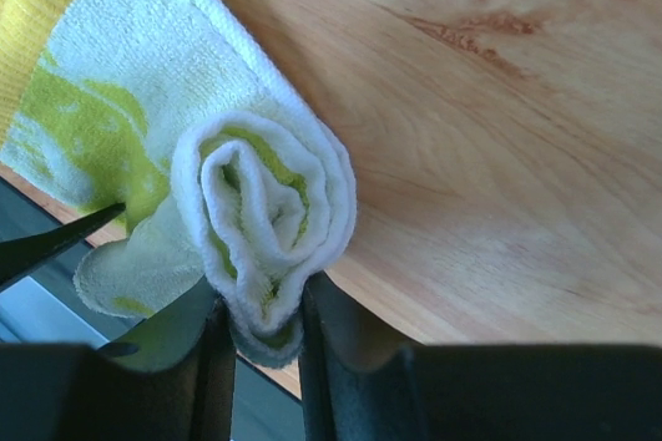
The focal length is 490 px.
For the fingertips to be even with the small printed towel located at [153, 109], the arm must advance 23 mm.
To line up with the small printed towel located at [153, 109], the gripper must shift left.
